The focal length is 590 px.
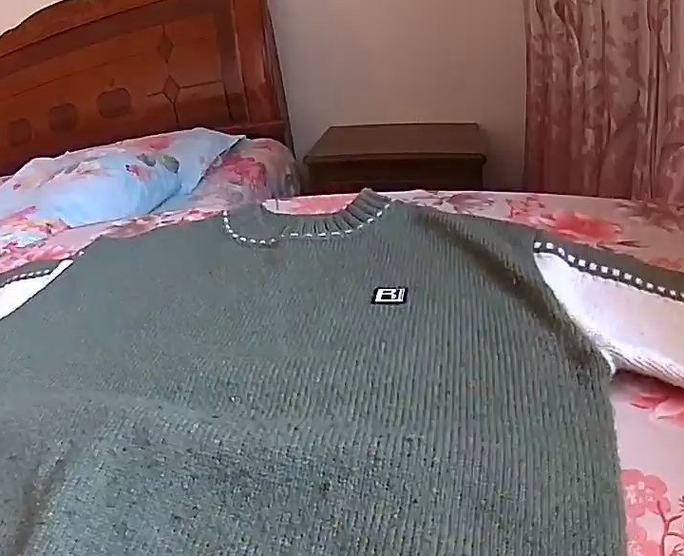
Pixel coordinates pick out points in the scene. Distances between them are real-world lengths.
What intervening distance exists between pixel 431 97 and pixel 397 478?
1.708 metres

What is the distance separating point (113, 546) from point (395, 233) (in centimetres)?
29.2

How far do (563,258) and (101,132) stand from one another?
5.913 ft

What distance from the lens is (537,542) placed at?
0.623 ft

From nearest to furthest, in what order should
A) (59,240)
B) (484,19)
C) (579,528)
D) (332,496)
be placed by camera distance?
1. (579,528)
2. (332,496)
3. (59,240)
4. (484,19)

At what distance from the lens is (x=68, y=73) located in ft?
5.826

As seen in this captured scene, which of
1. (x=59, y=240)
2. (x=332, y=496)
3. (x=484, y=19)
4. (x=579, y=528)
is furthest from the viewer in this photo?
(x=484, y=19)

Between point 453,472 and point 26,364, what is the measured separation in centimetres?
28.2

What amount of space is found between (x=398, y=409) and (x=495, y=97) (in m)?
1.666

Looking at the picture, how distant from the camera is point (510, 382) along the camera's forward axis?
0.901ft

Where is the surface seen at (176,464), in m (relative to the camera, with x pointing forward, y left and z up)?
(0.247, 0.076, -0.083)

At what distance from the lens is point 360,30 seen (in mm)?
1720

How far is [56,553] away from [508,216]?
16.99 inches

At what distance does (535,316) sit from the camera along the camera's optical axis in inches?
12.31

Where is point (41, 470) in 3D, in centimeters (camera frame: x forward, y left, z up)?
(25.5, 15.3, -9.0)

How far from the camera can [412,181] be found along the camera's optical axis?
5.111 feet

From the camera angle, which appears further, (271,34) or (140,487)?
(271,34)

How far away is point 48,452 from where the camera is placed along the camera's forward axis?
267 mm

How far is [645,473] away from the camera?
0.219 metres

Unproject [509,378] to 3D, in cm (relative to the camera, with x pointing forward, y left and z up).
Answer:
(27.7, -8.3, -4.7)

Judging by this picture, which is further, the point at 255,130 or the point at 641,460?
the point at 255,130

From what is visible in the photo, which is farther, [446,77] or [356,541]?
[446,77]

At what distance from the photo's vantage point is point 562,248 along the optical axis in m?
0.379
